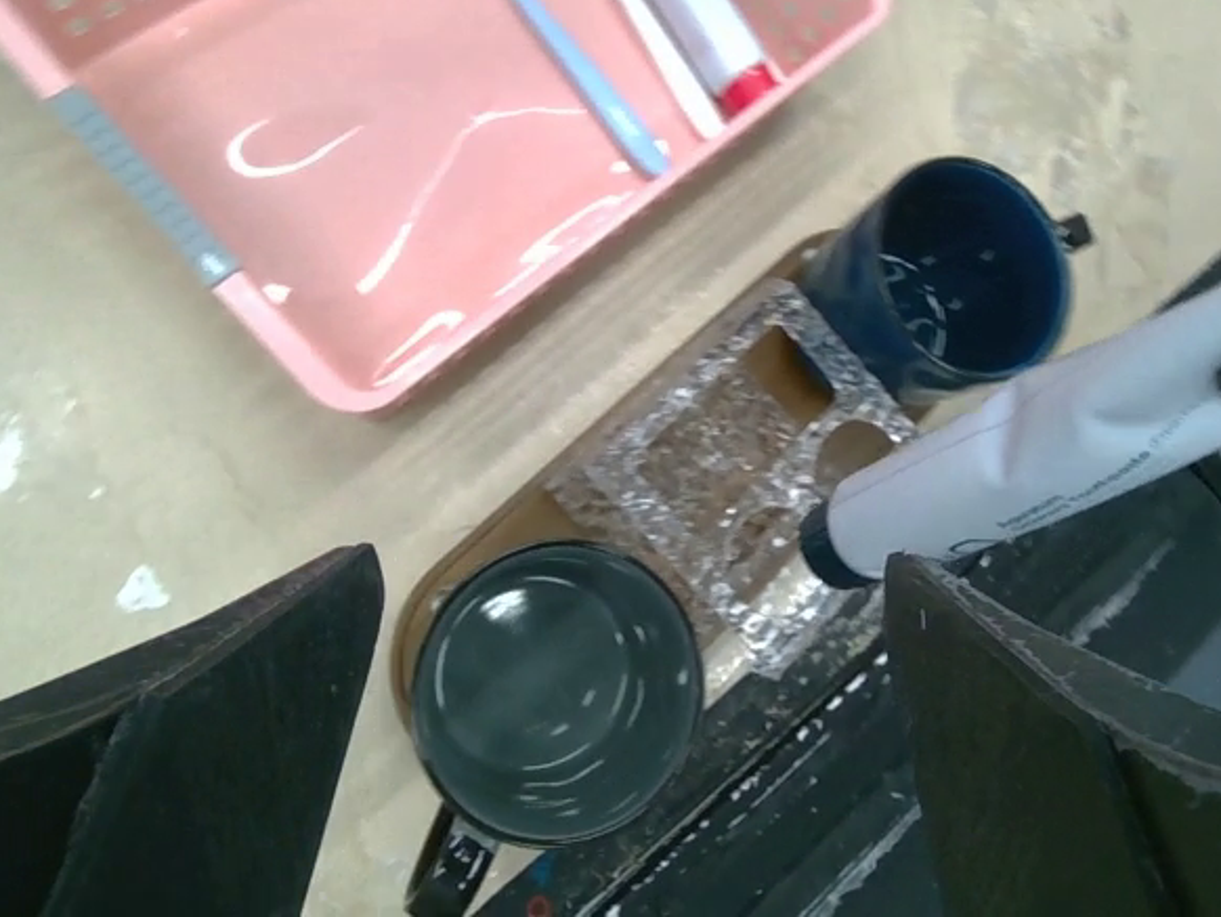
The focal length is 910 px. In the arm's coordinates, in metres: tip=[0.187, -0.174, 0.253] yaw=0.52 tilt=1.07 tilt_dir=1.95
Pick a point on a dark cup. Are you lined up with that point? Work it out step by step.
Dark cup: pixel (557, 693)
Where the gripper would land if lowered straight down: (514, 592)
Error right in the image ≈ 0.018 m
Error up in the image ≈ -0.038 m
Image right, in the arm's axes = (cos(yaw), sin(yaw)) = (cos(0.52), sin(0.52)) = (0.868, 0.497)
Image up, in the arm's axes = (-sin(yaw), cos(yaw)) = (-0.497, 0.868)
Move = error right × image right + error up × image up = 0.018 × (0.868, 0.497) + (-0.038) × (-0.497, 0.868) = (0.035, -0.024) m
Goal = tip + move = (0.187, -0.174) + (0.035, -0.024) = (0.222, -0.198) m
Distance to move = √(0.035² + (-0.024)²) = 0.042 m
Lined up (within 0.02 m)? 0.042 ≥ 0.02, so no
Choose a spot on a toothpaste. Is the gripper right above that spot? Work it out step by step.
Toothpaste: pixel (1119, 414)
Where the gripper would land if lowered straight down: (514, 592)
Error right in the image ≈ 0.088 m
Error up in the image ≈ 0.029 m
Image right, in the arm's axes = (cos(yaw), sin(yaw)) = (cos(0.52), sin(0.52)) = (0.868, 0.497)
Image up, in the arm's axes = (-sin(yaw), cos(yaw)) = (-0.497, 0.868)
Move = error right × image right + error up × image up = 0.088 × (0.868, 0.497) + 0.029 × (-0.497, 0.868) = (0.062, 0.069) m
Goal = tip + move = (0.187, -0.174) + (0.062, 0.069) = (0.249, -0.105) m
Distance to move = √(0.062² + 0.069²) = 0.093 m
Lined up (within 0.02 m)? 0.093 ≥ 0.02, so no
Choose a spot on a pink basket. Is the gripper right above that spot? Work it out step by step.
Pink basket: pixel (405, 185)
Where the gripper would land if lowered straight down: (514, 592)
Error right in the image ≈ -0.053 m
Error up in the image ≈ 0.177 m
Image right, in the arm's axes = (cos(yaw), sin(yaw)) = (cos(0.52), sin(0.52)) = (0.868, 0.497)
Image up, in the arm's axes = (-sin(yaw), cos(yaw)) = (-0.497, 0.868)
Move = error right × image right + error up × image up = -0.053 × (0.868, 0.497) + 0.177 × (-0.497, 0.868) = (-0.134, 0.127) m
Goal = tip + move = (0.187, -0.174) + (-0.134, 0.127) = (0.053, -0.047) m
Distance to move = √((-0.134)² + 0.127²) = 0.185 m
Lined up (within 0.02 m)? 0.185 ≥ 0.02, so no
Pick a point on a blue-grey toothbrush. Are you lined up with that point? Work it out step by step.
Blue-grey toothbrush: pixel (559, 47)
Where the gripper would land if lowered straight down: (514, 592)
Error right in the image ≈ 0.011 m
Error up in the image ≈ 0.253 m
Image right, in the arm's axes = (cos(yaw), sin(yaw)) = (cos(0.52), sin(0.52)) = (0.868, 0.497)
Image up, in the arm's axes = (-sin(yaw), cos(yaw)) = (-0.497, 0.868)
Move = error right × image right + error up × image up = 0.011 × (0.868, 0.497) + 0.253 × (-0.497, 0.868) = (-0.116, 0.225) m
Goal = tip + move = (0.187, -0.174) + (-0.116, 0.225) = (0.071, 0.051) m
Distance to move = √((-0.116)² + 0.225²) = 0.253 m
Lined up (within 0.02 m)? 0.253 ≥ 0.02, so no
